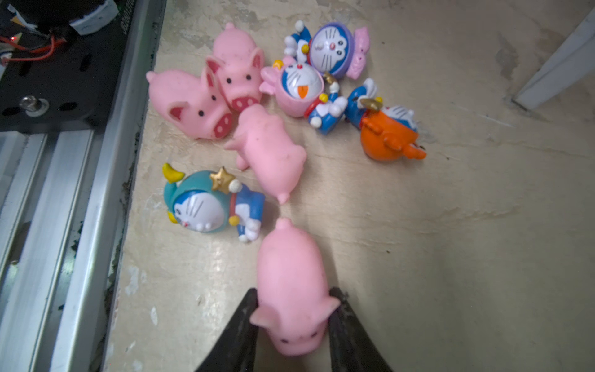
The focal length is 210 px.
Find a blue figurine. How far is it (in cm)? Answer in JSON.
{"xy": [211, 200], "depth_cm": 9.4}
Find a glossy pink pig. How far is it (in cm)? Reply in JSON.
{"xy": [236, 61], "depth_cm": 12.1}
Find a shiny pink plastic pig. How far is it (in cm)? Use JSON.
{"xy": [294, 310], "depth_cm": 7.8}
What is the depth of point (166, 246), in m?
0.11
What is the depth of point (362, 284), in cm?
10.4
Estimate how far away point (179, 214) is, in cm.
9.4
